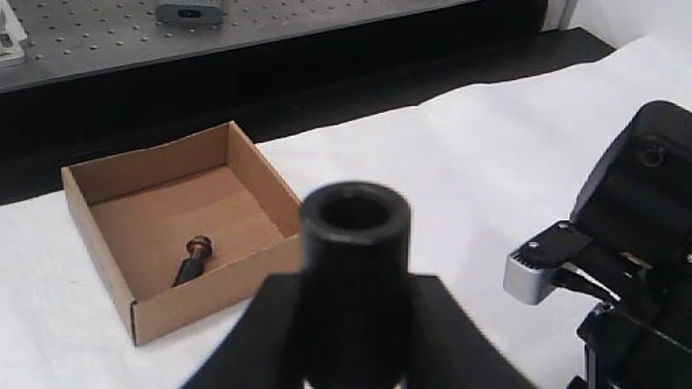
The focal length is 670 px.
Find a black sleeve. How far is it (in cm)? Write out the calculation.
Pixel: (356, 240)
Edges: (299, 292), (408, 292)
Size in the image = 408 - 299 = 109 px
Physical size ≈ 1.7 cm
Distance from the camera = focal length × physical size / size in the image = 670 × 1.7 / 109 = 10.4 cm
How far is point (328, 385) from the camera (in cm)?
11.1
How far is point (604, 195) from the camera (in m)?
0.31
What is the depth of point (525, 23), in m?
0.93
